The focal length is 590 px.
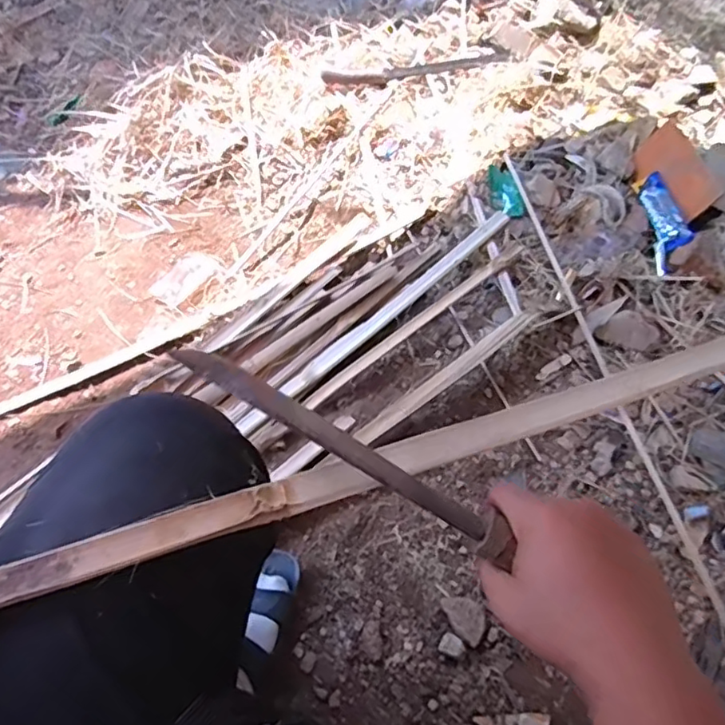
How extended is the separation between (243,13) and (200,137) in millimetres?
447

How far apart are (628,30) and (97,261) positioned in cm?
125.3

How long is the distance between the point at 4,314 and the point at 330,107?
0.74 m

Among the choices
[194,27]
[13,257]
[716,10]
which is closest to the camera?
[13,257]

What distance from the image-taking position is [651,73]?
126.8 cm

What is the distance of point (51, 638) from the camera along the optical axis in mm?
363

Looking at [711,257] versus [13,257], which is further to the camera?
[13,257]

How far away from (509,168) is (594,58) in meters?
0.46

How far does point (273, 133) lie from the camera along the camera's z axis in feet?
3.92

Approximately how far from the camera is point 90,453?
0.42 metres

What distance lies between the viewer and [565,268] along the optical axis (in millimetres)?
997

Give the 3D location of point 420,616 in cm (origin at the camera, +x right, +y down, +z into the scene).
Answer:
(7.4, 32.7, 75.9)

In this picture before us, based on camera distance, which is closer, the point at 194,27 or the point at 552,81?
the point at 552,81

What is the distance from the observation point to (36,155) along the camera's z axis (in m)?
1.25

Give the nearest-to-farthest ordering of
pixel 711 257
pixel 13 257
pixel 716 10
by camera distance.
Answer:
pixel 711 257
pixel 13 257
pixel 716 10

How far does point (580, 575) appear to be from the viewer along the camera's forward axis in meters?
0.32

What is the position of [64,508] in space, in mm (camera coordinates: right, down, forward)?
(-206, 101, 407)

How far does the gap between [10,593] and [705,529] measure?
82.3 centimetres

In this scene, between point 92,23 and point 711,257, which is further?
point 92,23

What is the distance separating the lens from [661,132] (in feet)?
3.53

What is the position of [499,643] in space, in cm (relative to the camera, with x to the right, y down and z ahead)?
(17.1, 35.2, 73.8)

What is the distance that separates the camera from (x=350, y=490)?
38.3 centimetres

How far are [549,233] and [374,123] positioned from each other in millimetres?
431
